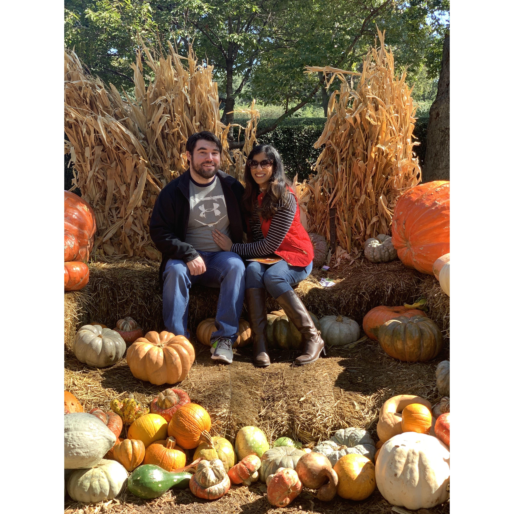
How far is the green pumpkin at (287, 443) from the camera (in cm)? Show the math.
Endpoints: (273, 442), (302, 444)
Real span ≈ 16.8 cm
Span in pixels = sqrt((302 - 273)^2 + (444 - 442)^2) = 29 px
Focal length ≈ 480 px
Distance from the camera = focal length * real span / span in pixels = 480 * 16.8 / 29 = 278.1 cm
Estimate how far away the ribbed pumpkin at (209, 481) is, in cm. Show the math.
Endpoints: (189, 484), (230, 484)
Real span ≈ 20.4 cm
Span in pixels = 230 - 189 = 41 px
Distance from the camera = focal length * real span / span in pixels = 480 * 20.4 / 41 = 238.8 cm
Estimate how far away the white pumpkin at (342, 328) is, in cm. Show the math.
Endpoints: (320, 330), (359, 330)
Real span ≈ 32.4 cm
Span in pixels = 359 - 320 = 39 px
Distance from the camera = focal length * real span / span in pixels = 480 * 32.4 / 39 = 398.8 cm
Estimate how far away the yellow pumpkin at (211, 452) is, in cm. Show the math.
Endpoints: (197, 447), (236, 460)
Real span ≈ 22.5 cm
Span in pixels = sqrt((236 - 197)^2 + (460 - 447)^2) = 41 px
Distance from the camera = focal length * real span / span in pixels = 480 * 22.5 / 41 = 263.4 cm
